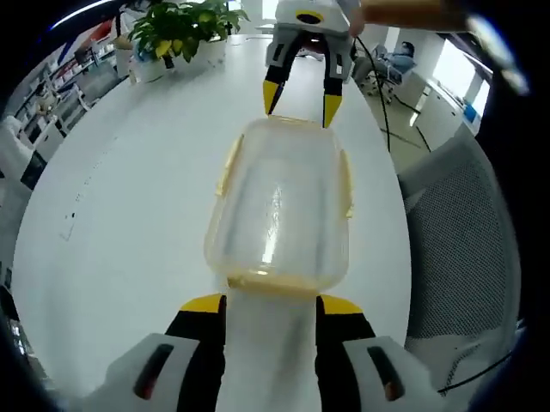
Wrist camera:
Is the point at (170, 164) farther from the camera than the point at (273, 356), or is it the other way around? Answer in a sentence.
Answer: Between the point at (170, 164) and the point at (273, 356), the greater distance from the camera belongs to the point at (170, 164).
Which is more close to camera, the point at (314, 182) or the point at (280, 322)? Answer in a sentence.
Answer: The nearer to the camera, of the point at (314, 182) and the point at (280, 322), is the point at (280, 322).
By how much does the camera's distance to the point at (376, 96) exceed its distance to the point at (164, 112) in cm? Answer in a sentence.
Answer: The depth gap between the point at (164, 112) and the farther point at (376, 96) is 191.7 centimeters.
What's the depth of the point at (228, 331) in this frame in cm? Answer in a sentence.
Answer: In this image, the depth of the point at (228, 331) is roughly 15.5 centimeters.
The point at (228, 331) is how far from the point at (164, 112) in cm? Answer in a sentence.
Answer: Measured in 3D, the distance from the point at (164, 112) to the point at (228, 331) is 44.7 centimeters.
Find the distance between the point at (280, 322) and the point at (273, 356). (Unit: cm) Answer in a sentence.
Answer: Between the point at (280, 322) and the point at (273, 356), the distance is 4.1 centimeters.
